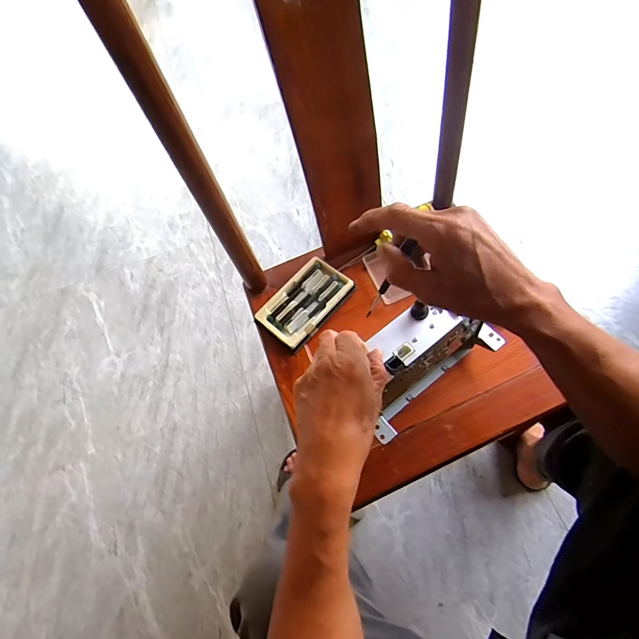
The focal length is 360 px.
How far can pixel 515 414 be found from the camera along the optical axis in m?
0.471

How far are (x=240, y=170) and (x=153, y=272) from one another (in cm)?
48.3

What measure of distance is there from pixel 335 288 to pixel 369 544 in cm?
58.5

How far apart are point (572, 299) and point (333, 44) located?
939mm

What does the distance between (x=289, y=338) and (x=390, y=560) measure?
563mm

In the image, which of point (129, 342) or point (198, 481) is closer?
point (198, 481)

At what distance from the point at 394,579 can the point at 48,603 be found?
78.1cm

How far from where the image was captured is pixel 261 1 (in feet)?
1.193

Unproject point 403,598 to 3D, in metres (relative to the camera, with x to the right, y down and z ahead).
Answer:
(0.174, 0.575, 0.724)

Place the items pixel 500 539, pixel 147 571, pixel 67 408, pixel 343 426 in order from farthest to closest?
pixel 67 408, pixel 147 571, pixel 500 539, pixel 343 426

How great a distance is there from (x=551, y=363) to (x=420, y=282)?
0.475 feet

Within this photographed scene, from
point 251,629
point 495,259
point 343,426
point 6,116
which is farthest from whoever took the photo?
point 6,116

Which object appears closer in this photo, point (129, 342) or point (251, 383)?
point (251, 383)

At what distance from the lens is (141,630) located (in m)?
0.788

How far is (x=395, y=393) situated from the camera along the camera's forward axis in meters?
0.440

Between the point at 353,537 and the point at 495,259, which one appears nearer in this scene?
the point at 495,259

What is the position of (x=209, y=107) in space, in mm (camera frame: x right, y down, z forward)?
(-437, -854, 1524)

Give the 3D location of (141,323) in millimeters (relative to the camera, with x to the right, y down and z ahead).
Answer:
(-538, 16, 1146)

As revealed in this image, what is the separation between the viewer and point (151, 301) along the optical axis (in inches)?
46.08

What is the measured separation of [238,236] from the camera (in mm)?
539

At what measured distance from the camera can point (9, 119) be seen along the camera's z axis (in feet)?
5.732

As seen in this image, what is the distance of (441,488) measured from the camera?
2.650 ft

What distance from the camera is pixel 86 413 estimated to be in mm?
1039
